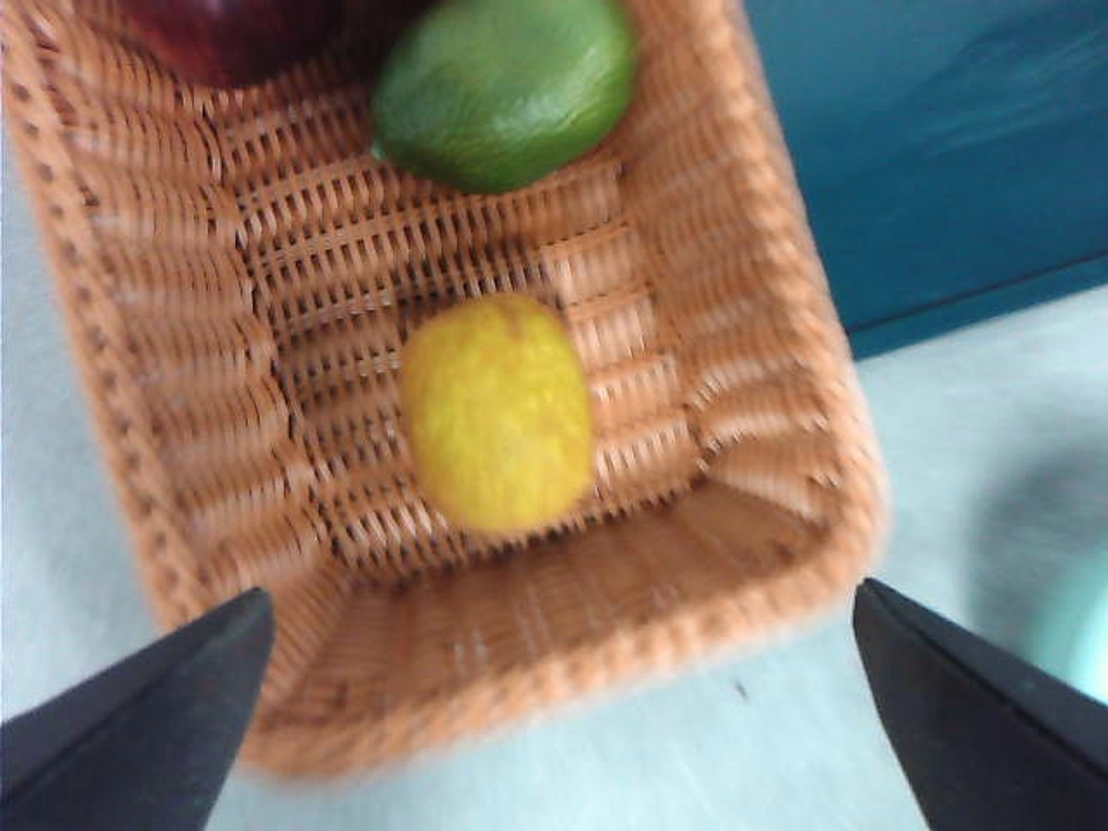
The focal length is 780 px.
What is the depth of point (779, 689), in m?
0.28
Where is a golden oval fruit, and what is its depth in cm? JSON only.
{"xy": [499, 414], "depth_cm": 22.3}
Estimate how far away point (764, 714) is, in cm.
28.3
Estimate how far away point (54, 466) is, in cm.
26.4
